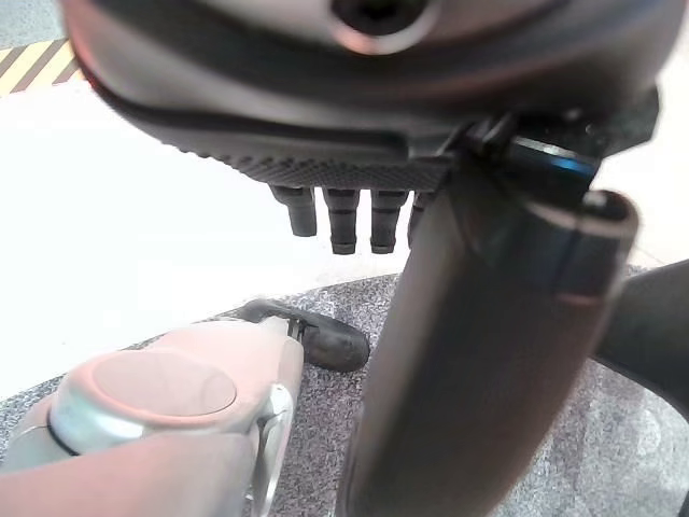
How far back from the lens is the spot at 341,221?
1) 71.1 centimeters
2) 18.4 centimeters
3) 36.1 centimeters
2
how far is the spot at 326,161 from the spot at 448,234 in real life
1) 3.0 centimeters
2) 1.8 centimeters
1
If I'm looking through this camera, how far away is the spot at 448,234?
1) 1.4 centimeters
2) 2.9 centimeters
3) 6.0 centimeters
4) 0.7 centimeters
3
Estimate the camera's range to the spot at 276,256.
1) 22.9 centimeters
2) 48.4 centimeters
2
